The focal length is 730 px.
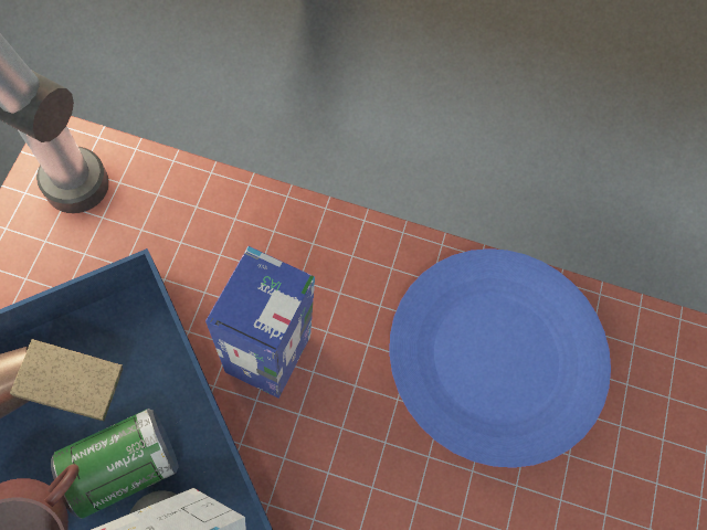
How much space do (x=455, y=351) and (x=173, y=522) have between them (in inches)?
14.84

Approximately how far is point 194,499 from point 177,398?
0.150 meters

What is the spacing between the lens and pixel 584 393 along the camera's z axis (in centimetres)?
85.8

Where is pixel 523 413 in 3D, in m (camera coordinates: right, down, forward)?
(0.197, 0.173, 0.855)

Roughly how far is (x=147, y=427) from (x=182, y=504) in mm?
90

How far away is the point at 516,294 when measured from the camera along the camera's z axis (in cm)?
90.6

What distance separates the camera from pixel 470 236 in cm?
190.4

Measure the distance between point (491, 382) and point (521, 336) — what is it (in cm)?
7.1

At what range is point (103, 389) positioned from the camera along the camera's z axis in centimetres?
75.5

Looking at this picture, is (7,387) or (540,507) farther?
(540,507)

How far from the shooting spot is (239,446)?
0.821 metres

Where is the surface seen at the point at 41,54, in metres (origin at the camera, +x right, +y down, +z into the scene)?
(-0.858, -0.578, 2.008)

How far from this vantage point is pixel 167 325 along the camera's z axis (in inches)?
33.96

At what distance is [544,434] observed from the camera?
33.02 inches

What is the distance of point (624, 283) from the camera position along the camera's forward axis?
1889 millimetres

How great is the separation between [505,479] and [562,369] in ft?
0.489

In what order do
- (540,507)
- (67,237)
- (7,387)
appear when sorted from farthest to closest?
(67,237)
(540,507)
(7,387)

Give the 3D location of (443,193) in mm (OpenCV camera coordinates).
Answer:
(238, -189, 1944)

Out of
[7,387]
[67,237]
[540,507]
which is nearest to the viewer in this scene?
[7,387]

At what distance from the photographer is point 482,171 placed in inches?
77.85

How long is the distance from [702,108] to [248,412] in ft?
5.907
